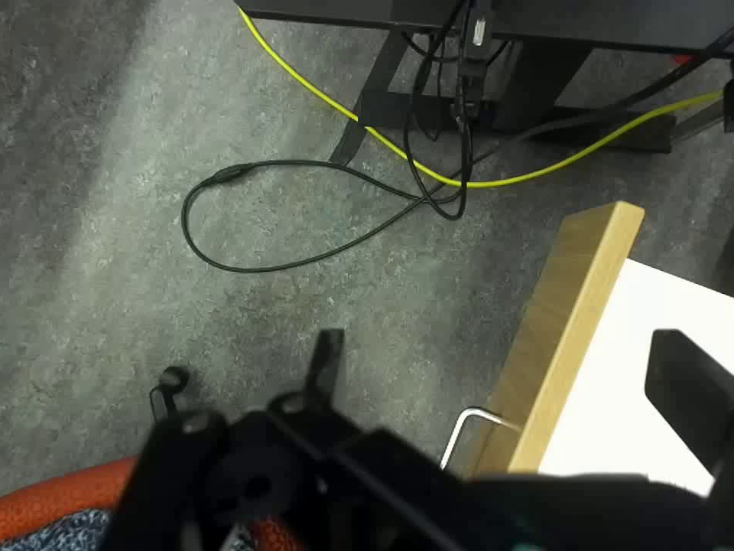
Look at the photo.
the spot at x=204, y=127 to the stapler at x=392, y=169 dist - not in this picture
range the spot at x=125, y=295 to the grey floor at x=83, y=305 - 0.1 meters
